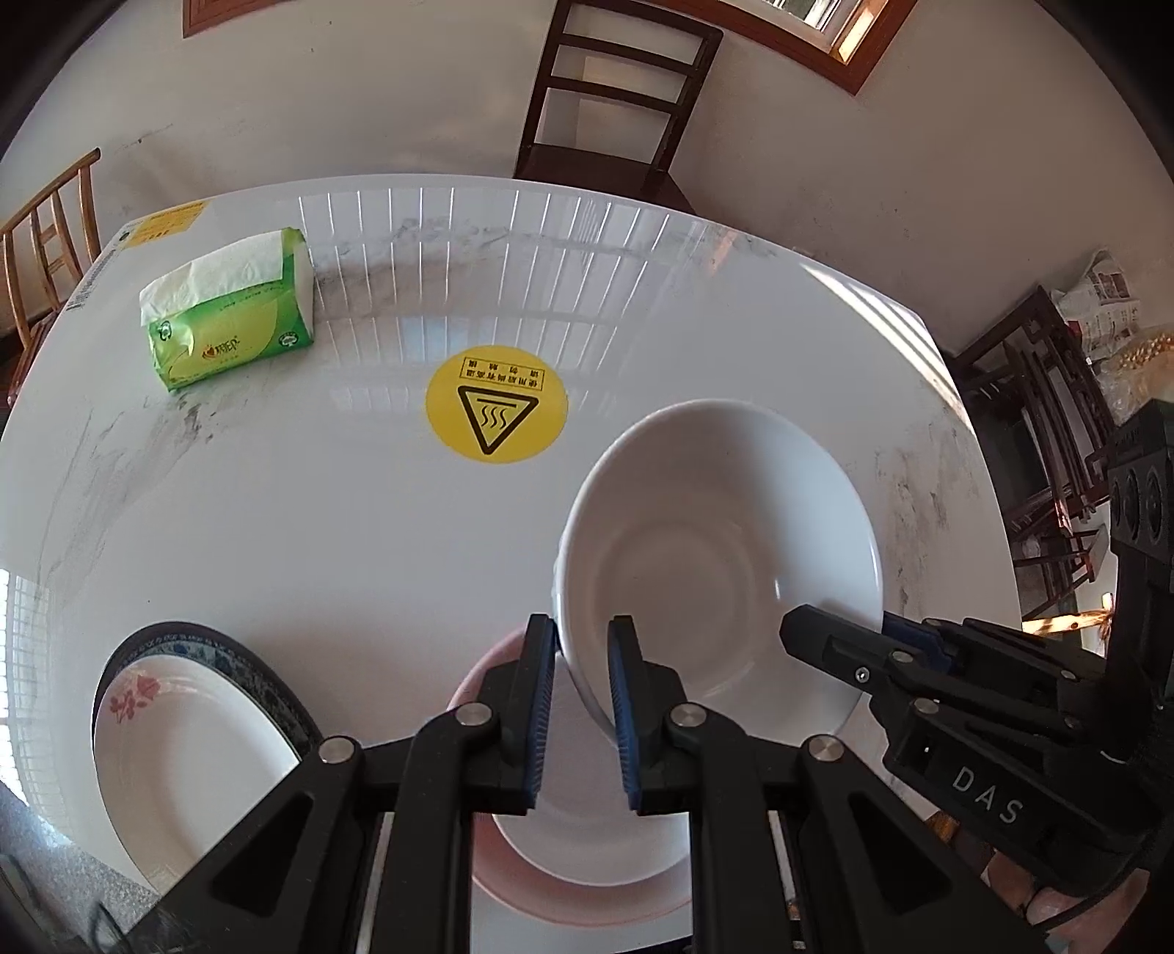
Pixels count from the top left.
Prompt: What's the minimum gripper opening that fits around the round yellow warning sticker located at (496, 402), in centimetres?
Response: Just about 10.0 cm.

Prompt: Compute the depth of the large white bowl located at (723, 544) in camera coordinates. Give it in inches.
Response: Roughly 6.6 in.

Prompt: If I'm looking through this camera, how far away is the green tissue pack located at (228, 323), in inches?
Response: 8.6 in.

